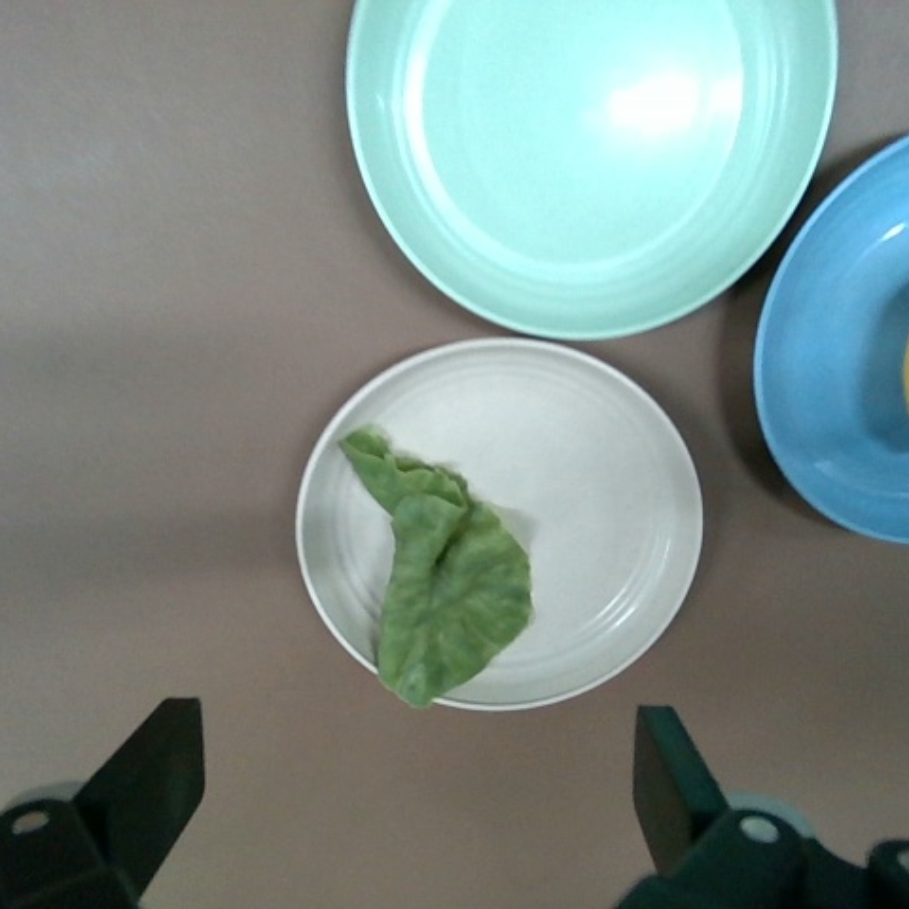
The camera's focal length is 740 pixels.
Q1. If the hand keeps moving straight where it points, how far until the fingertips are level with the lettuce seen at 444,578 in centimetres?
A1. 20.6 cm

